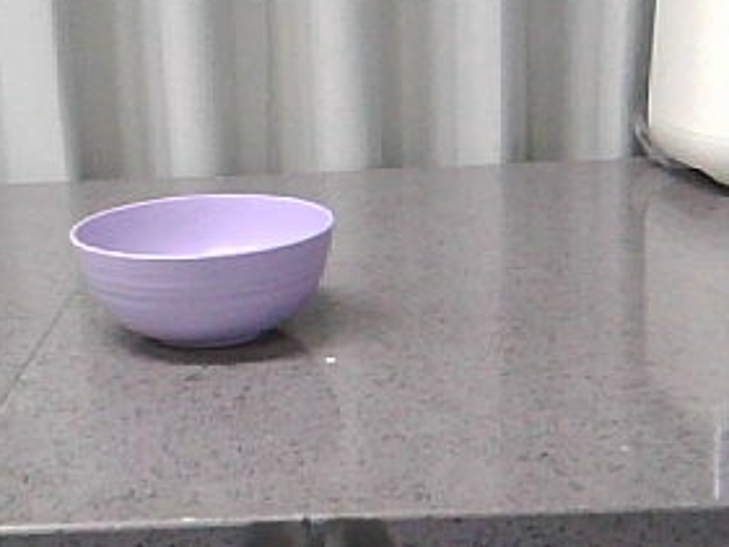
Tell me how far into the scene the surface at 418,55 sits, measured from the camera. about 106.3 cm
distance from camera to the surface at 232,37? about 104.6 cm
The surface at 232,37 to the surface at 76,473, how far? about 61.7 cm
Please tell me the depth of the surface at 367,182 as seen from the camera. about 100.4 cm
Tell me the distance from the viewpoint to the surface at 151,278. about 58.3 cm
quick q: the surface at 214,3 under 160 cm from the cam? yes
